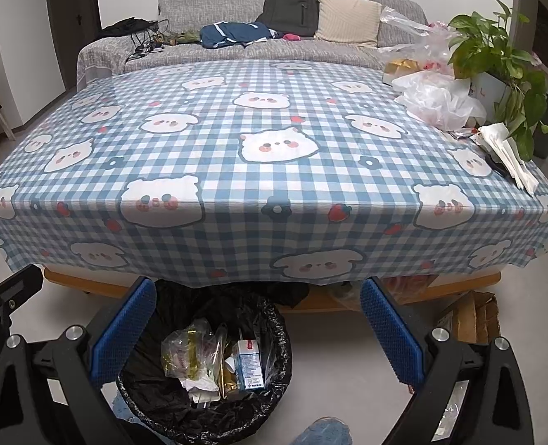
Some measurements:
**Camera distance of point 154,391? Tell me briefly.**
The depth of point 154,391 is 341 mm.

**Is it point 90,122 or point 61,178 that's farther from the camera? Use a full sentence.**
Ranking point 90,122 and point 61,178 by depth, the farther comes out as point 90,122.

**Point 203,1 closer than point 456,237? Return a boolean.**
False

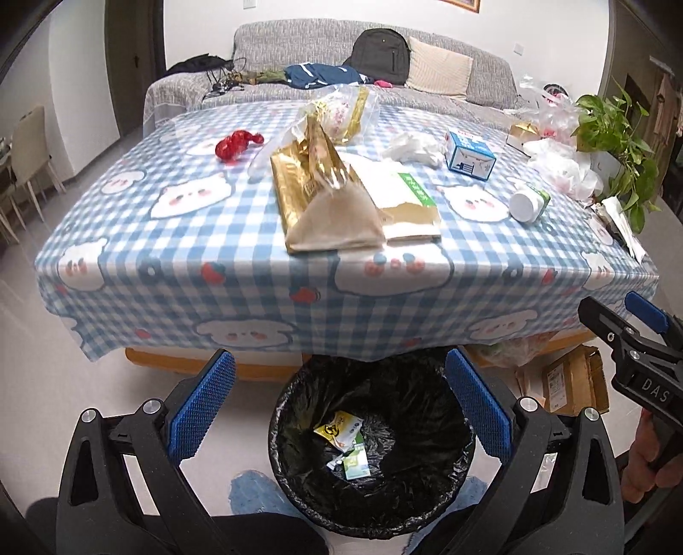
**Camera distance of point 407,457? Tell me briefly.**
The depth of point 407,457 is 411 mm.

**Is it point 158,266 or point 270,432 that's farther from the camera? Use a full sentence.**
Ranking point 158,266 and point 270,432 by depth, the farther comes out as point 270,432.

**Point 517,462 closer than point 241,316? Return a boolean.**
True

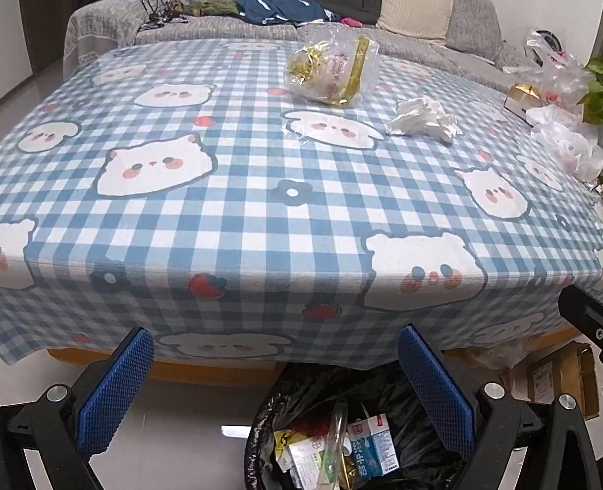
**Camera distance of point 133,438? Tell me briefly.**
The depth of point 133,438 is 437 mm.

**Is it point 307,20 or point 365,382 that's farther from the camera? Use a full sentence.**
Ranking point 307,20 and point 365,382 by depth, the farther comes out as point 307,20.

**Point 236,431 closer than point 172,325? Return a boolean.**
False

